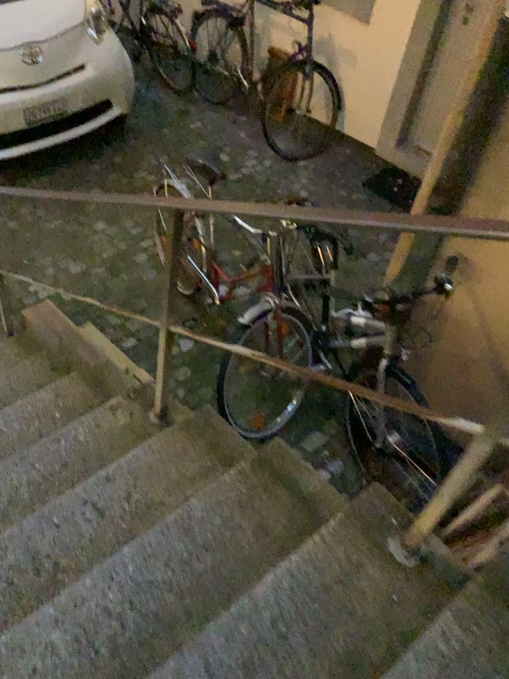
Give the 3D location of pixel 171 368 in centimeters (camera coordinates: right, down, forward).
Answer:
(-41, 14, 319)

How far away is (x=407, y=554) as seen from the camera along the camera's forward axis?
5.04 ft

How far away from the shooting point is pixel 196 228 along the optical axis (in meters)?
3.71

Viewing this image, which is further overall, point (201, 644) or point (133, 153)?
point (133, 153)

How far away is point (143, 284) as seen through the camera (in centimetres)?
394

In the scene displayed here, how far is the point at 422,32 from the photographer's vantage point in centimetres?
439

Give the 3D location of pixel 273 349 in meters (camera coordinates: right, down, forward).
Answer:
(0.09, 0.05, 3.14)

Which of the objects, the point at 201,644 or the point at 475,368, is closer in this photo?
the point at 201,644

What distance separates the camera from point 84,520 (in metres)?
1.84

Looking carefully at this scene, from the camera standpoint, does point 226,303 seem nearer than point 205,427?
No

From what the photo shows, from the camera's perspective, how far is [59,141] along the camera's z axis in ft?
14.5

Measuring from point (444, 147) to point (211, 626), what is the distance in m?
1.83

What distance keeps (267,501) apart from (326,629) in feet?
1.44

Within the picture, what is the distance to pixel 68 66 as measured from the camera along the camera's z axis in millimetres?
4319

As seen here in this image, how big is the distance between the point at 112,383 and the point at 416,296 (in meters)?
1.25

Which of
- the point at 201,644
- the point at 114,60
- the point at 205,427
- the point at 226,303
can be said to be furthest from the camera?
the point at 114,60

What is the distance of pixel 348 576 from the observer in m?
1.47

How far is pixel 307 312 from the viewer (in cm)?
337

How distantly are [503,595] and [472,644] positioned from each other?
0.14 meters

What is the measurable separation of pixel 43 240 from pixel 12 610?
9.26 ft

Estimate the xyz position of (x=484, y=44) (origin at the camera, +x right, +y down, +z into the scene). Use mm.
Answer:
(773, -988, 2215)

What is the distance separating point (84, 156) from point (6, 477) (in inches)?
124

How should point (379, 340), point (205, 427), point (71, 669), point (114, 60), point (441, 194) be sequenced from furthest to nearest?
point (114, 60), point (379, 340), point (441, 194), point (205, 427), point (71, 669)
